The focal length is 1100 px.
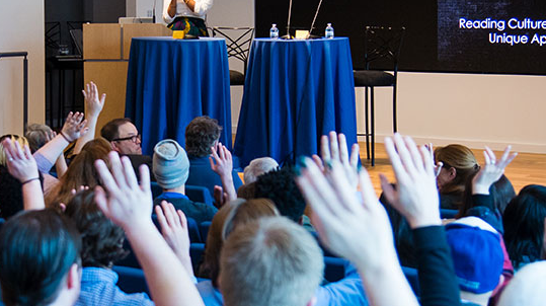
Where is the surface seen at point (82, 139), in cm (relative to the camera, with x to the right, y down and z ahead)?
(-101, -7, 579)

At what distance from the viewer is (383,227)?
1.47 metres

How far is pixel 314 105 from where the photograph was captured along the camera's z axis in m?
7.99

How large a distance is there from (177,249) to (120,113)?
7175 millimetres

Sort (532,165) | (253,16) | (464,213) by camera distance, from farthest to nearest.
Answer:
(253,16)
(532,165)
(464,213)

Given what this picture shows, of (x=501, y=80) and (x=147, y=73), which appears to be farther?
(x=501, y=80)

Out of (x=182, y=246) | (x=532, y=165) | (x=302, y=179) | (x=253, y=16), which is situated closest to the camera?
(x=302, y=179)

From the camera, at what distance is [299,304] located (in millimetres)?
1917

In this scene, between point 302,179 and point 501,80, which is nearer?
point 302,179

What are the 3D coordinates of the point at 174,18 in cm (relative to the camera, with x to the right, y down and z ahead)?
(-82, -111, 915)

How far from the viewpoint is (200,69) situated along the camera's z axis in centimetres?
803

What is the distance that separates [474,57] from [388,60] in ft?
2.74

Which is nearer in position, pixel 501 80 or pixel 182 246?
pixel 182 246

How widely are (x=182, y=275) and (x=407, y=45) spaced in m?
8.91

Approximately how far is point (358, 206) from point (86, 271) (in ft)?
5.26

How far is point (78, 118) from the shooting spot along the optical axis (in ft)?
16.5

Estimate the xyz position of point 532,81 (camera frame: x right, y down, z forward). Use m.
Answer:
(2.42, -0.67, 10.62)

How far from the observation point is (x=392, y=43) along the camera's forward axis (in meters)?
10.9

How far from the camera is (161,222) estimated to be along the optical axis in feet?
9.12

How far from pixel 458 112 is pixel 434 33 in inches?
34.1

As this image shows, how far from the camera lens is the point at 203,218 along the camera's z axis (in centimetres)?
439

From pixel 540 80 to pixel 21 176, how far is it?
316 inches

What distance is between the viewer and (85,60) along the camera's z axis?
9.88 m
